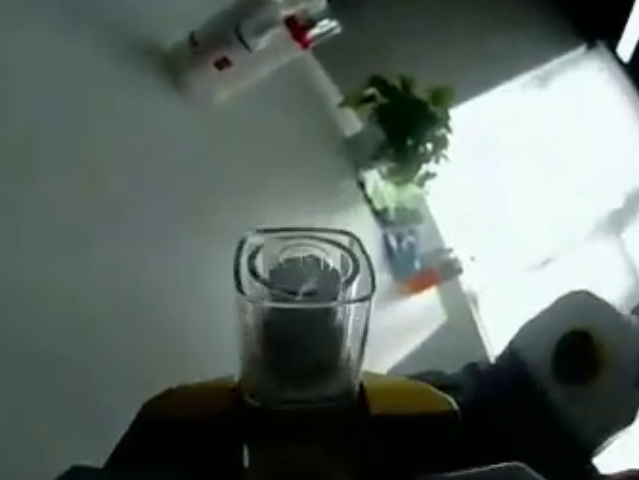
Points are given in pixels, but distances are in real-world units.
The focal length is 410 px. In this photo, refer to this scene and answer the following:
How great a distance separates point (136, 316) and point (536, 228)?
2.586 meters

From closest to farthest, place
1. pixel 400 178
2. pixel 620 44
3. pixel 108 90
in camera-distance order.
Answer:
pixel 108 90, pixel 400 178, pixel 620 44

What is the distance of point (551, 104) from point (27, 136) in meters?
2.924

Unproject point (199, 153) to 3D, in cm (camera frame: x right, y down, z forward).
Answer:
(-10.9, -7.8, 35.4)

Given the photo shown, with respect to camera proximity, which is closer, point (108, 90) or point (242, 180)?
point (108, 90)

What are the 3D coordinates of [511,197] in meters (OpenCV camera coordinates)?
(1.241, -0.244, 2.403)

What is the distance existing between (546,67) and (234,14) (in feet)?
9.240

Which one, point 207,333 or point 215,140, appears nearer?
point 207,333

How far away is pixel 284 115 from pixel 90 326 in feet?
1.924

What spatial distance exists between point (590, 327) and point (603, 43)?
321.6 cm

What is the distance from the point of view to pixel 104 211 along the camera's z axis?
214 millimetres

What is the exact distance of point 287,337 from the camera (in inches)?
3.66

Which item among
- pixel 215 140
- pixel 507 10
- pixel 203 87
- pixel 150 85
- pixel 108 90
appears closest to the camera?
pixel 108 90

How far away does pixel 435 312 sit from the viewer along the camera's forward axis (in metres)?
1.438

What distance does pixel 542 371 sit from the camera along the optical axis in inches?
6.00

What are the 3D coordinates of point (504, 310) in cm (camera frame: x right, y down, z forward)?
(115.6, 46.7, 234.8)

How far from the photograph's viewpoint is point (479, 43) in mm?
2518

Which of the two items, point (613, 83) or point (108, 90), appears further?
point (613, 83)

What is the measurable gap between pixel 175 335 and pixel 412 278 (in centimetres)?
93.2

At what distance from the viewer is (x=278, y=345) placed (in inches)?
3.68

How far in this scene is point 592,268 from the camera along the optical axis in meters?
2.158

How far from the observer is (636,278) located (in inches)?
79.97

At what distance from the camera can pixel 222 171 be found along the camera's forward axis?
383mm
